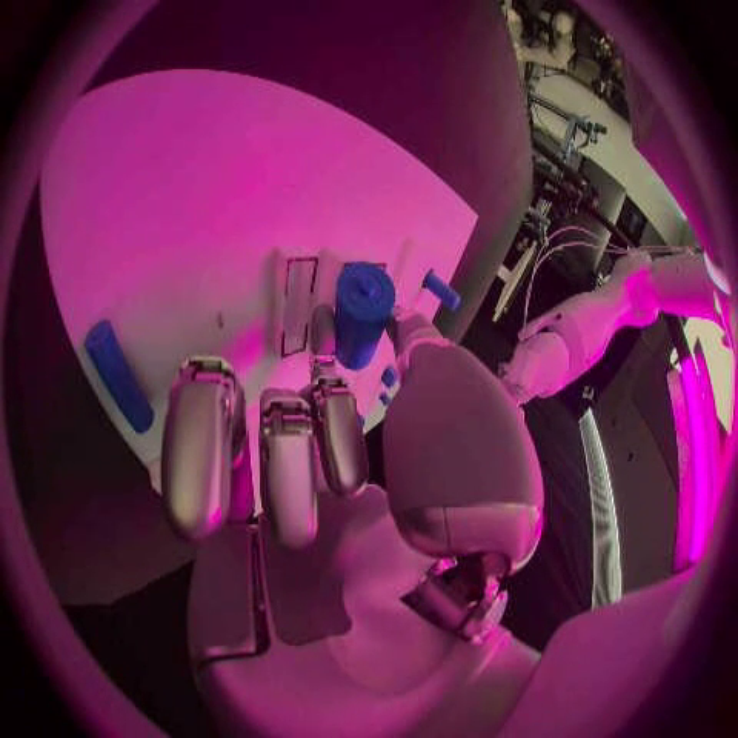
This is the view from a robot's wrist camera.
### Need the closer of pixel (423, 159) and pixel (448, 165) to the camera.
pixel (423, 159)

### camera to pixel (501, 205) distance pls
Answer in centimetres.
30.0

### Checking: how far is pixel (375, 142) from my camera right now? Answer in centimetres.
10.1

